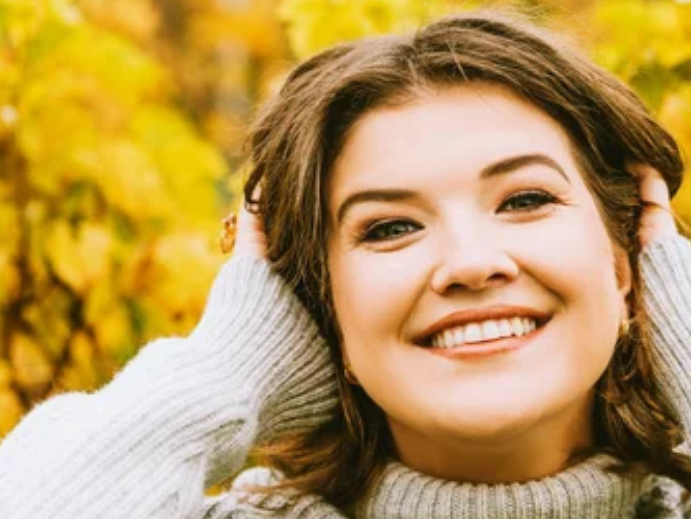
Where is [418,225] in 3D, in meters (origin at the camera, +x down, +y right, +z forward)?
(-0.04, 0.08, 1.66)

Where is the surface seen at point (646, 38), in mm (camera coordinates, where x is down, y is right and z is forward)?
(-333, 454, 2144)

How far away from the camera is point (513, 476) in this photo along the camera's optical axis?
68.2 inches

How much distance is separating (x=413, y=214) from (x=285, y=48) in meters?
4.21

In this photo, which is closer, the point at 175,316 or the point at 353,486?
the point at 353,486

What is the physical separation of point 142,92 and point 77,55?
42 cm

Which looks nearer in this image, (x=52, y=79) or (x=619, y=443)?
(x=619, y=443)

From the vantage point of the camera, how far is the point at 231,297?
5.88ft

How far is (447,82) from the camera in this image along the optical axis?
1.73 m

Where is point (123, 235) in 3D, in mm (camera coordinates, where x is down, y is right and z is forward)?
(-41, -379, 2422)

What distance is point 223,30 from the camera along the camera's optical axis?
17.8ft

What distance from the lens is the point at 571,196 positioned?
1694 mm

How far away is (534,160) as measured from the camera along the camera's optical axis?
1.66m

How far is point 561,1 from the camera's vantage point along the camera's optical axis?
199 inches

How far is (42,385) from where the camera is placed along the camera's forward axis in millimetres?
2475

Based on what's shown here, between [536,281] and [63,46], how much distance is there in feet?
3.24

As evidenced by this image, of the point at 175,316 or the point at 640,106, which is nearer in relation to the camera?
the point at 640,106

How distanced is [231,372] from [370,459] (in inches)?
9.5

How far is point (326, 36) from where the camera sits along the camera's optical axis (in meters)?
2.23

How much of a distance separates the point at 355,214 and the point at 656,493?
1.75 ft

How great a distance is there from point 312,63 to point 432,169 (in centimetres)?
34
